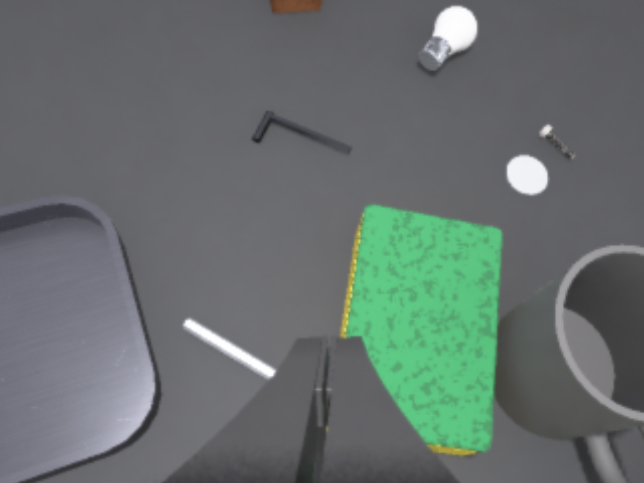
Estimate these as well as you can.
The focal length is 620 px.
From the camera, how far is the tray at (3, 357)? That's 27.4 centimeters.
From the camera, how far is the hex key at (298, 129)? That's 32.7 centimeters.
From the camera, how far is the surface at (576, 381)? That's 21.3 centimeters.
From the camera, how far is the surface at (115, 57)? That's 33.8 centimeters.
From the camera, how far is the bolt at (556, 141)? That's 33.8 centimeters.
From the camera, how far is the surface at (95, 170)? That's 31.3 centimeters.
